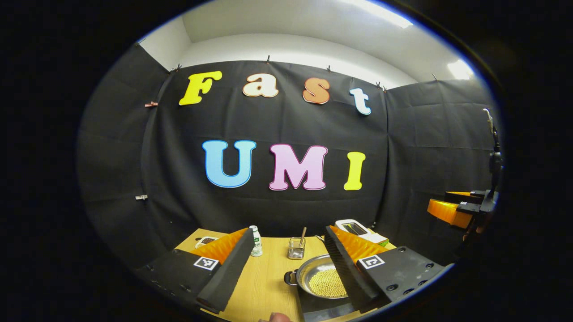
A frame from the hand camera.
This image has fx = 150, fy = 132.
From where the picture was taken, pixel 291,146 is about 34.1 inches away.
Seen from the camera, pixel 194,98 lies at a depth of 30.0 inches.
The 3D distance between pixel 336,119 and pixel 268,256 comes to 39.5 inches.
